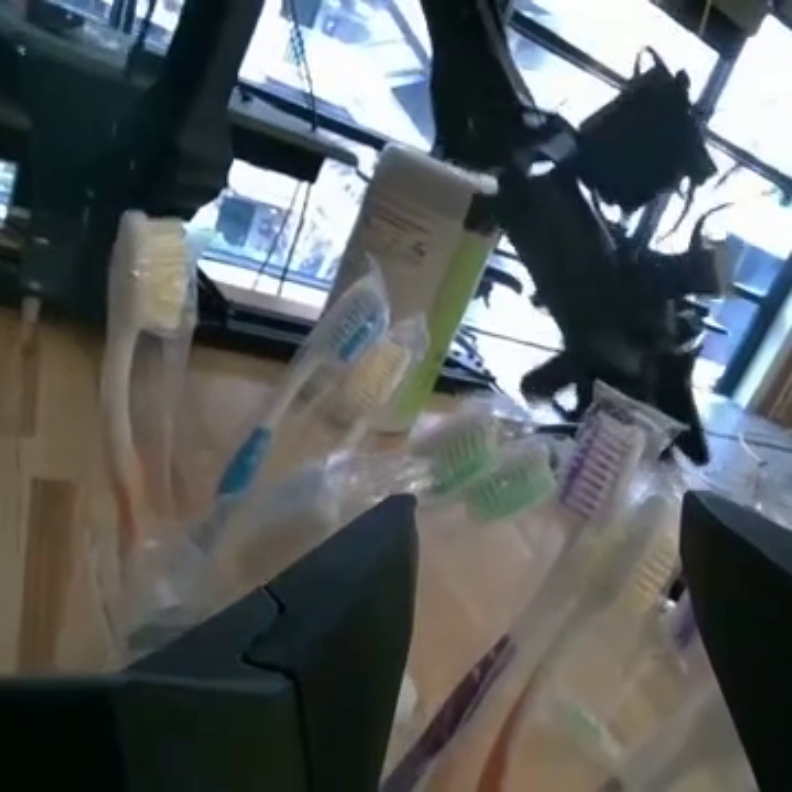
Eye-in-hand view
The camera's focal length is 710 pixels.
- distance from camera to the brush heads at (480,463) (centimetres): 19
- L/R of the brush heads at (480,463) w.r.t. gripper: left
